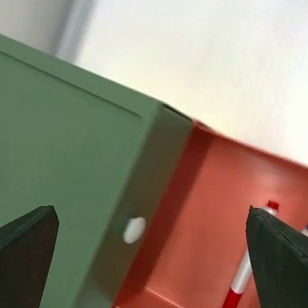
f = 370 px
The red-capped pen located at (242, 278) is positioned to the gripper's right.
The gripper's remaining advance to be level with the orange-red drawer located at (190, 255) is 9cm.
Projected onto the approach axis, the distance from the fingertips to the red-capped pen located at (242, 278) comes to 6cm.
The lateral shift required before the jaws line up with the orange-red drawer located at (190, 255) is 3cm to the right.
